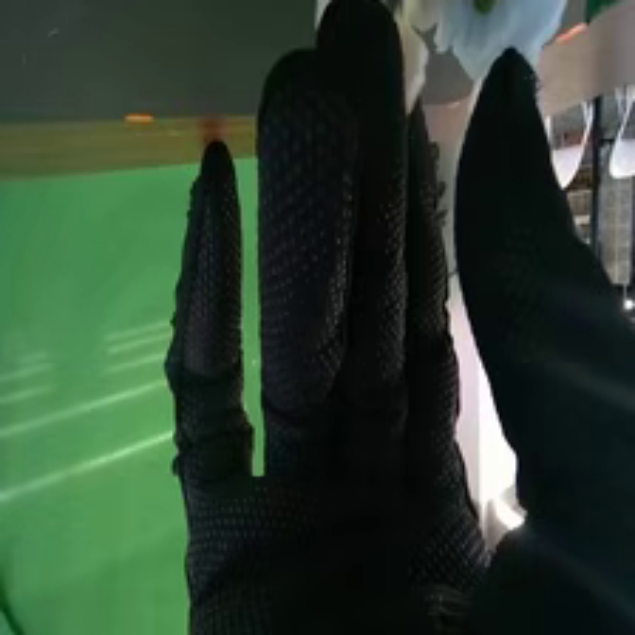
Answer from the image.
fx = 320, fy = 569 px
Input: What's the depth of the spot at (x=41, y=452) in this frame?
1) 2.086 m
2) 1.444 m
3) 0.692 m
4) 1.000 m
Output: 4
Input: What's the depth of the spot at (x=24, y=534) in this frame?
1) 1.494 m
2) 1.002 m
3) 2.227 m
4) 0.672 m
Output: 2
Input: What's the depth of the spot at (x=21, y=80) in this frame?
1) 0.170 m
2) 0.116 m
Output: 1
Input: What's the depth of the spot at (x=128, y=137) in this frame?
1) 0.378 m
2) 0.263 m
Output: 2
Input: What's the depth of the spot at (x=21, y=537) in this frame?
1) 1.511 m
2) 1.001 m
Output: 2
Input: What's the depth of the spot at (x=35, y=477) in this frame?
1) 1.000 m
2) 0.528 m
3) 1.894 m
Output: 1
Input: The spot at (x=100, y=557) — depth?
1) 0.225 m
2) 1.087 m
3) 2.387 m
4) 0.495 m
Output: 2
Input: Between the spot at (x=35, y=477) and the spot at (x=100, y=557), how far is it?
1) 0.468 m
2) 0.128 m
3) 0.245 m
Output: 3
